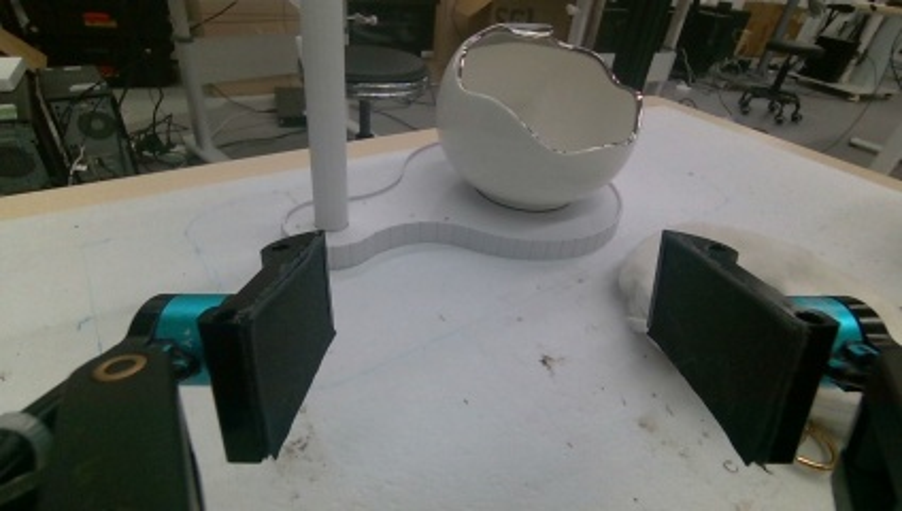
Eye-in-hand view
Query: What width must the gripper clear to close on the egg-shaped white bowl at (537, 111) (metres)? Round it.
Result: 0.12
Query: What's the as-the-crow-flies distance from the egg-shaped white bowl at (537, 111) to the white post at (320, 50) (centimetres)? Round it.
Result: 19
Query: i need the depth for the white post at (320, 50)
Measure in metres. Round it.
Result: 0.22
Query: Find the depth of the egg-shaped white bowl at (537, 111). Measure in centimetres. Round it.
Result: 36
